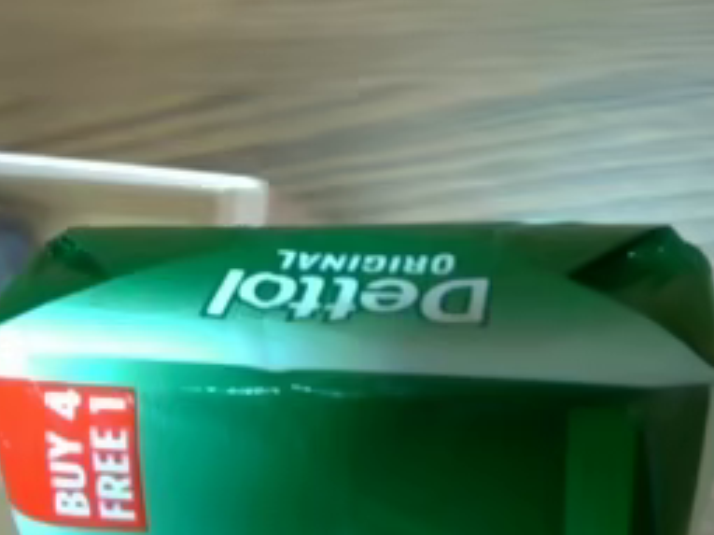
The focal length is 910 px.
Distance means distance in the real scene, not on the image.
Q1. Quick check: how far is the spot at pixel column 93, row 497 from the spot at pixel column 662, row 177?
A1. 0.296m

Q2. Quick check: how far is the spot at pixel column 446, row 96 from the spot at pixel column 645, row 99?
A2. 0.074m

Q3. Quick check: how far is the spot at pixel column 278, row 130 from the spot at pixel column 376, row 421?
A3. 0.313m

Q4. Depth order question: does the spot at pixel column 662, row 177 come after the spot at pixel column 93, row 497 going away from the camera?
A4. yes

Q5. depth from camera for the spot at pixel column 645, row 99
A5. 0.332m

